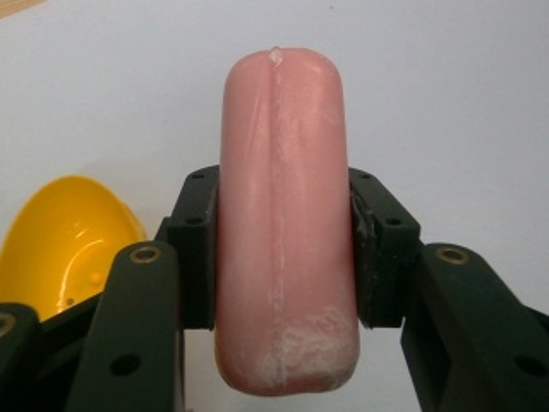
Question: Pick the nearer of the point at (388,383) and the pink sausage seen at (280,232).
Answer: The pink sausage seen at (280,232)

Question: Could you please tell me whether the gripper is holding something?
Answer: Yes, it is.

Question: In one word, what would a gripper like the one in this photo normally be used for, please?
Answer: Grasping

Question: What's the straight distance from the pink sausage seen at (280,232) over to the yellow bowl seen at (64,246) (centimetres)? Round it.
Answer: 15 centimetres

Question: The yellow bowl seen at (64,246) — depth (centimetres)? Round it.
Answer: 19 centimetres

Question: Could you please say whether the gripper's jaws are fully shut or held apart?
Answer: The jaws are held apart by the object between them.

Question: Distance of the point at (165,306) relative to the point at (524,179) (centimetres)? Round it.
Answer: 27 centimetres

